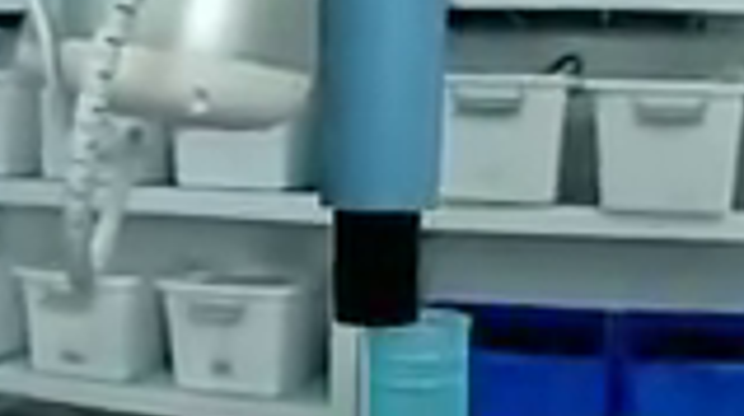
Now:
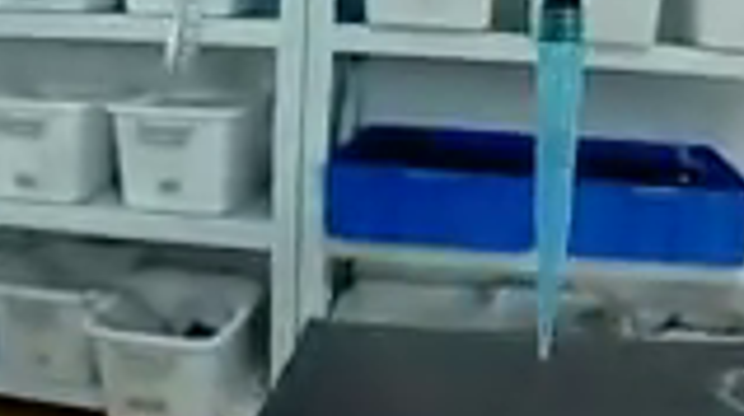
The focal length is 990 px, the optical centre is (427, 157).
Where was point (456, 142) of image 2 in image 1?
[523, 320]
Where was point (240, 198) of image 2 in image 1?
[296, 381]
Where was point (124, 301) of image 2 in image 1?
out of view
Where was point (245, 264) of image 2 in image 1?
out of view
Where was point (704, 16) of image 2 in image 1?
out of view
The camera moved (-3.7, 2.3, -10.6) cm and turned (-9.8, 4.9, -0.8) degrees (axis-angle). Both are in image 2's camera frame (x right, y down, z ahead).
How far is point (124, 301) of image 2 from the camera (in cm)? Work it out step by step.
Same point in image 1: out of view, so can't triangulate
Depth ~ 208.9 cm
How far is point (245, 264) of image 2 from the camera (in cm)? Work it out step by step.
Same point in image 1: out of view, so can't triangulate
Depth ~ 230.6 cm
